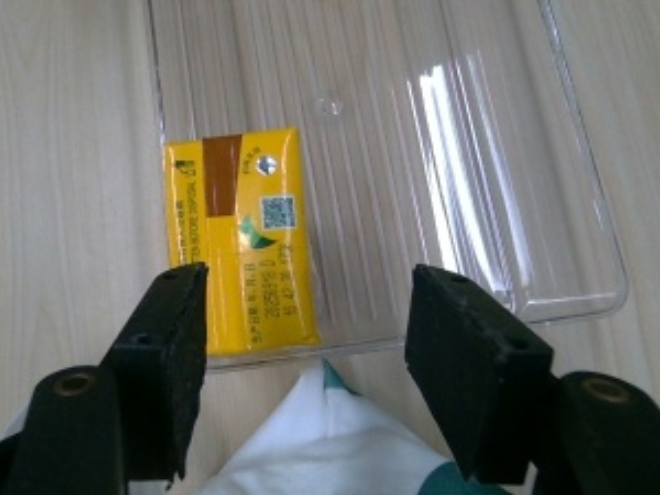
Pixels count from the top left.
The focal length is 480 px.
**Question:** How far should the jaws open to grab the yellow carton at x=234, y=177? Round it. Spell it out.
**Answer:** four centimetres

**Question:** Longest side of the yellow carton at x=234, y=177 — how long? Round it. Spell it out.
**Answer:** six centimetres

